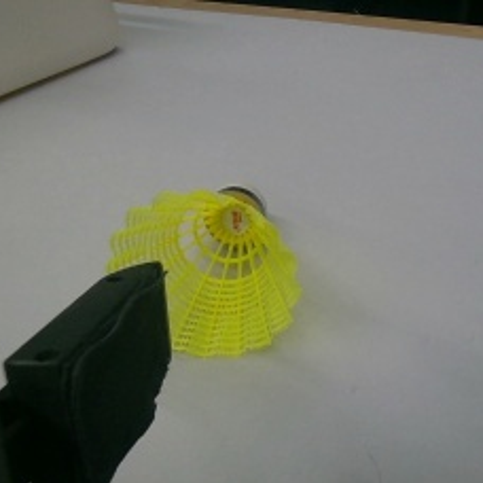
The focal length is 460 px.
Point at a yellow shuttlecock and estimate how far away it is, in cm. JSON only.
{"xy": [202, 231], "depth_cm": 19.5}
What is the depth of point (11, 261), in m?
0.217
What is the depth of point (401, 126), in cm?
28.8
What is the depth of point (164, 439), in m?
0.146
